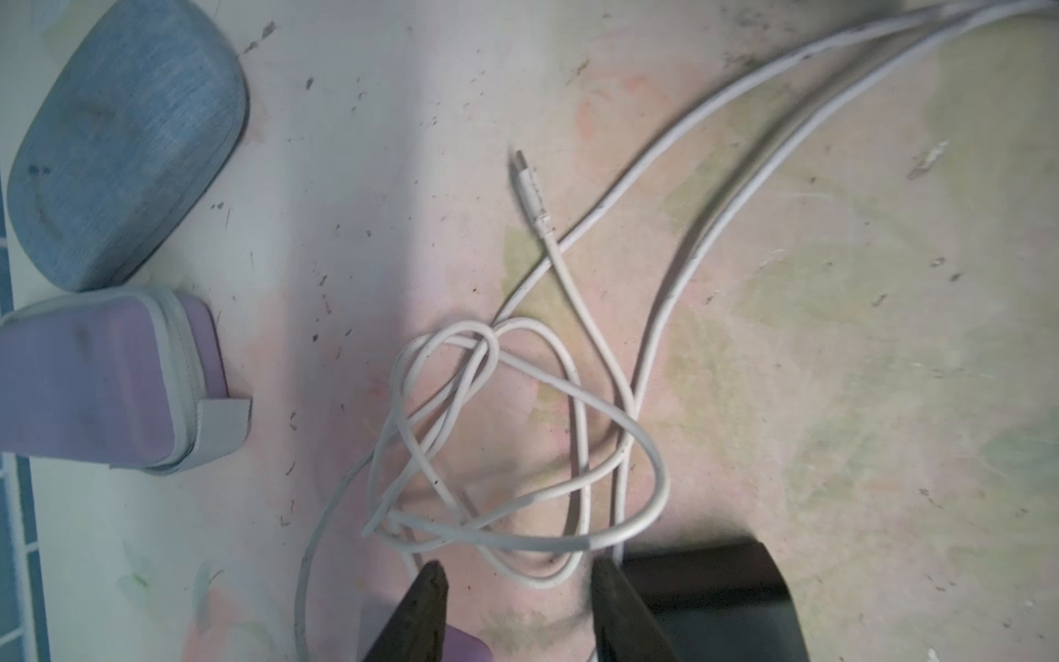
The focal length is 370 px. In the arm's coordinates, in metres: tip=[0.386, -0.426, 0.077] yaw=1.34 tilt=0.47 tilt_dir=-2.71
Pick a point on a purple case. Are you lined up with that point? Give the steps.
Purple case: at (103, 373)
Spot straight below the gripper: (560, 472)
Offset right in the picture: about -0.182 m
Offset up in the picture: about 0.037 m
Picture right, in the arm's axes = (cos(yaw), sin(yaw)) = (cos(1.34), sin(1.34)) = (0.229, 0.973)
Picture up, in the arm's axes = (-sin(yaw), cos(yaw)) = (-0.973, 0.229)
Move = offset right * picture right + offset up * picture up = -0.182 * (0.229, 0.973) + 0.037 * (-0.973, 0.229) = (-0.078, -0.169) m
Target = tip + move = (0.386, -0.426) + (-0.078, -0.169) = (0.308, -0.595) m
Distance to move = sqrt((-0.078)^2 + (-0.169)^2) = 0.186 m
Lined up (within 0.02 m)? 0.186 >= 0.02, so no
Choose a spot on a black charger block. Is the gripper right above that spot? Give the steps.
Black charger block: at (711, 597)
Spot straight below the gripper: (560, 472)
Offset right in the picture: about 0.053 m
Offset up in the picture: about -0.026 m
Picture right, in the arm's axes = (cos(yaw), sin(yaw)) = (cos(1.34), sin(1.34)) = (0.229, 0.973)
Picture up, in the arm's axes = (-sin(yaw), cos(yaw)) = (-0.973, 0.229)
Move = offset right * picture right + offset up * picture up = 0.053 * (0.229, 0.973) + (-0.026) * (-0.973, 0.229) = (0.037, 0.046) m
Target = tip + move = (0.386, -0.426) + (0.037, 0.046) = (0.423, -0.380) m
Distance to move = sqrt(0.037^2 + 0.046^2) = 0.059 m
Lined up (within 0.02 m)? 0.059 >= 0.02, so no
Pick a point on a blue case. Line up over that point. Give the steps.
Blue case: at (126, 143)
Spot straight below the gripper: (560, 472)
Offset right in the picture: about -0.179 m
Offset up in the picture: about 0.126 m
Picture right, in the arm's axes = (cos(yaw), sin(yaw)) = (cos(1.34), sin(1.34)) = (0.229, 0.973)
Picture up, in the arm's axes = (-sin(yaw), cos(yaw)) = (-0.973, 0.229)
Move = offset right * picture right + offset up * picture up = -0.179 * (0.229, 0.973) + 0.126 * (-0.973, 0.229) = (-0.164, -0.145) m
Target = tip + move = (0.386, -0.426) + (-0.164, -0.145) = (0.222, -0.571) m
Distance to move = sqrt((-0.164)^2 + (-0.145)^2) = 0.219 m
Lined up to begin with (within 0.02 m)? 0.219 >= 0.02, so no
